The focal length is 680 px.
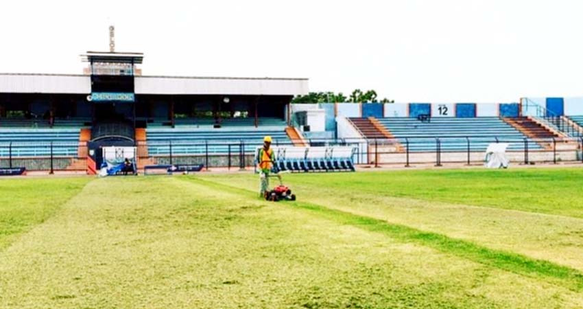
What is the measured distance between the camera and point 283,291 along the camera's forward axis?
6.31m

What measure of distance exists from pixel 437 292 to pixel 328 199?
469 inches

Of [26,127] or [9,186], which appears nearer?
[9,186]

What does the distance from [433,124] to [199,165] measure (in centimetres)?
3013

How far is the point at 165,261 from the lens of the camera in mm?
8133

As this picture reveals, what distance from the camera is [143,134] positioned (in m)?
59.7

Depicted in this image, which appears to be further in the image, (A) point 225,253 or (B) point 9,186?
(B) point 9,186

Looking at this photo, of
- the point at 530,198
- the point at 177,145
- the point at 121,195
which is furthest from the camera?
the point at 177,145

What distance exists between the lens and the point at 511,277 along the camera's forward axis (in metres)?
6.71

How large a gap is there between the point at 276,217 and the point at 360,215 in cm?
164

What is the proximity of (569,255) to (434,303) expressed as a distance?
10.1 feet

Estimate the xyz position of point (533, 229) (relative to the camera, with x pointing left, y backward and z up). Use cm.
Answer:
(-377, -1052, -117)

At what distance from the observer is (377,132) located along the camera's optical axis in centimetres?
6406

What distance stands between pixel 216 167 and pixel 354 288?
4369 cm

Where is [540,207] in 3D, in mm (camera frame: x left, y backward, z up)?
(-5521, -15023, -1165)

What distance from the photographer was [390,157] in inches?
2077

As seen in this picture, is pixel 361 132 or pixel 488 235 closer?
pixel 488 235

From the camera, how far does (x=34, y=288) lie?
6598mm

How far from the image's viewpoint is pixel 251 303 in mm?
5883

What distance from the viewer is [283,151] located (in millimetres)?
43094

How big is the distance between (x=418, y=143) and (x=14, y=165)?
3181 centimetres

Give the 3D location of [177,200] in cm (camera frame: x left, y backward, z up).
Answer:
(307, -1830, -123)

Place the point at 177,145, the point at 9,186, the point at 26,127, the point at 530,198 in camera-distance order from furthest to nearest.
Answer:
the point at 26,127 → the point at 177,145 → the point at 9,186 → the point at 530,198
